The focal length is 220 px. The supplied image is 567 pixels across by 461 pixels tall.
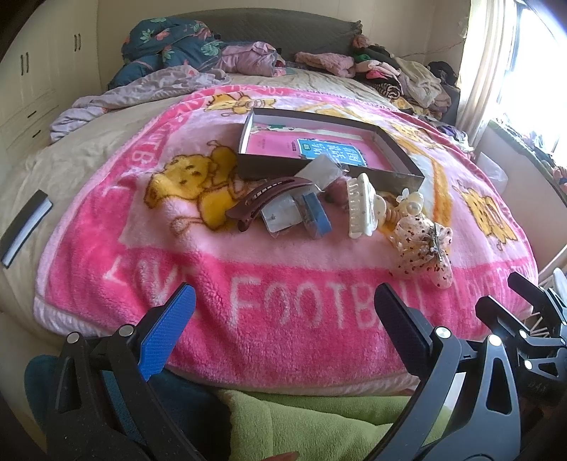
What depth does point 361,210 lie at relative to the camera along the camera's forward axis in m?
0.240

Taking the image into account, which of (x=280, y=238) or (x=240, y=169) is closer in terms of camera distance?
(x=280, y=238)

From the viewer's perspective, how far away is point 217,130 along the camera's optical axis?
1.305ft

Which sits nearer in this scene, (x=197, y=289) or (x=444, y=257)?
(x=197, y=289)

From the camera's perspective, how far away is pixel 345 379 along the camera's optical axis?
17.0 cm

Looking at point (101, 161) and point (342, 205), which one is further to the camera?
point (101, 161)

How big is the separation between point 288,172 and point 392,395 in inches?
13.11

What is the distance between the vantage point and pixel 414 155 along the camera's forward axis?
0.455 metres

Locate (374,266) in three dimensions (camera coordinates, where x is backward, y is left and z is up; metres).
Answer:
(-0.229, -0.103, -0.045)

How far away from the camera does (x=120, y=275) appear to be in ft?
0.607

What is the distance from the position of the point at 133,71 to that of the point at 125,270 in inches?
49.40

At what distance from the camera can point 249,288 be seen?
0.200 m

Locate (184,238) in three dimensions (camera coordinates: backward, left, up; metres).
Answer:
(-0.207, 0.101, -0.013)

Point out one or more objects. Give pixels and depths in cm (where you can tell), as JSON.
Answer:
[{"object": "pink blanket", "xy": [284, 337], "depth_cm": 17.8}, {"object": "shallow dark box", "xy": [400, 174], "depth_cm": 29.6}, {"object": "brown barrette", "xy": [266, 200], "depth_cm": 24.1}, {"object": "floral quilt", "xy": [170, 46]}, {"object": "pearl clip", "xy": [411, 206], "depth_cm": 26.8}, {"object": "lacy bow clip", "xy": [425, 248], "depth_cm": 21.3}]

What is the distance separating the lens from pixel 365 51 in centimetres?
134.7

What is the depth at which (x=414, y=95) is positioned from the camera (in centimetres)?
132.9

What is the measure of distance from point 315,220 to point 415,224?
129mm

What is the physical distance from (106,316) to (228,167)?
0.857ft
